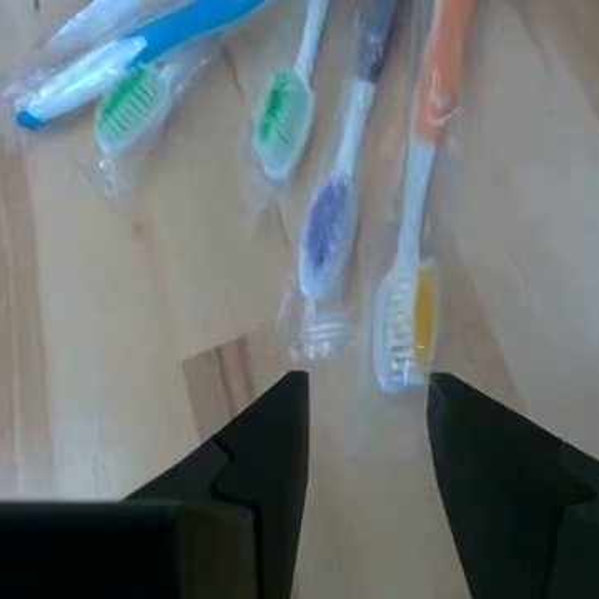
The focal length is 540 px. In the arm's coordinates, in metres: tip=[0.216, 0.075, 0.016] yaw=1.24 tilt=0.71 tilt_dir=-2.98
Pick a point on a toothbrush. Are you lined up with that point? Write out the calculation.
Toothbrush: at (405, 300)
Spot straight below the gripper: (406, 404)
Offset right in the picture ~ 0.001 m
Offset up in the picture ~ 0.027 m
Picture right, in the arm's axes = (cos(yaw), sin(yaw)) = (cos(1.24), sin(1.24)) = (0.325, 0.946)
Picture up, in the arm's axes = (-sin(yaw), cos(yaw)) = (-0.946, 0.325)
Move = offset right * picture right + offset up * picture up = 0.001 * (0.325, 0.946) + 0.027 * (-0.946, 0.325) = (-0.025, 0.010) m
Goal = tip + move = (0.216, 0.075) + (-0.025, 0.010) = (0.191, 0.085) m
Distance to move = sqrt((-0.025)**2 + 0.010**2) = 0.027 m
Lined up (within 0.02 m)? 0.027 >= 0.02, so no
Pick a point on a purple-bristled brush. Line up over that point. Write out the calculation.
Purple-bristled brush: at (326, 243)
Spot straight below the gripper: (406, 404)
Offset right in the picture ~ -0.015 m
Offset up in the picture ~ 0.039 m
Picture right, in the arm's axes = (cos(yaw), sin(yaw)) = (cos(1.24), sin(1.24)) = (0.325, 0.946)
Picture up, in the arm's axes = (-sin(yaw), cos(yaw)) = (-0.946, 0.325)
Move = offset right * picture right + offset up * picture up = -0.015 * (0.325, 0.946) + 0.039 * (-0.946, 0.325) = (-0.042, -0.002) m
Goal = tip + move = (0.216, 0.075) + (-0.042, -0.002) = (0.174, 0.073) m
Distance to move = sqrt((-0.042)**2 + (-0.002)**2) = 0.042 m
Lined up before moving (within 0.02 m)? 0.042 >= 0.02, so no
